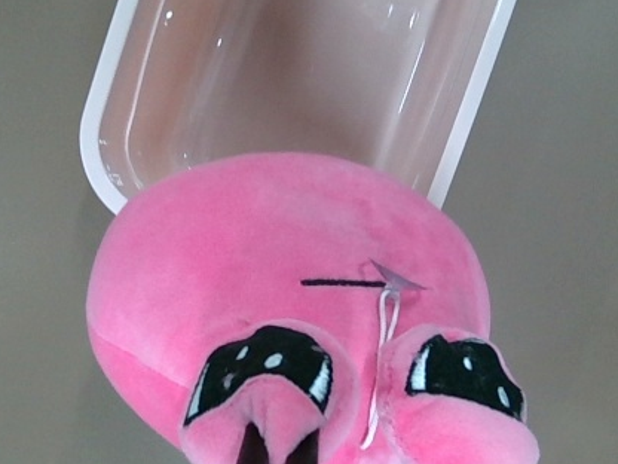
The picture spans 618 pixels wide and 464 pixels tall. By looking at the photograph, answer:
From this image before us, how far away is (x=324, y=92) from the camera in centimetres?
50.9

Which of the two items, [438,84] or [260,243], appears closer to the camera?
[260,243]

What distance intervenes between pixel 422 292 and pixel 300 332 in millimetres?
49

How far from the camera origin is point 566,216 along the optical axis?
0.517 meters

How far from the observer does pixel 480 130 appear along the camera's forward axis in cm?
51.3

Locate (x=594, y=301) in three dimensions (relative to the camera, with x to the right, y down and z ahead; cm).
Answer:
(26.4, 6.4, 52.1)

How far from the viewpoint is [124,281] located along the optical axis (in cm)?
22.1

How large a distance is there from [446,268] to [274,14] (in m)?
0.365

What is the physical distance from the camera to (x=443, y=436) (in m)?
0.160

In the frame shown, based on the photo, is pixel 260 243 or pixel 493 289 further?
pixel 493 289

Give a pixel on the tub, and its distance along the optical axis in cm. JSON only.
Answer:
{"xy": [495, 34], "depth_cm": 36.4}

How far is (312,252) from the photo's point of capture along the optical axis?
0.671ft

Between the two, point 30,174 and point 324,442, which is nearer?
point 324,442

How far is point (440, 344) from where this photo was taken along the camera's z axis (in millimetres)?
179

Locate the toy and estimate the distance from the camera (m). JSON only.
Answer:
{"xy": [272, 244], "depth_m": 0.207}

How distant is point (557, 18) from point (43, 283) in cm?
51.4

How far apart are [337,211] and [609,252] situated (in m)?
0.402

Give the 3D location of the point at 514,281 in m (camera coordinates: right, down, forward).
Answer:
(0.188, 0.046, 0.519)

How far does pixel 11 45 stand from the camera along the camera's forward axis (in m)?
0.501
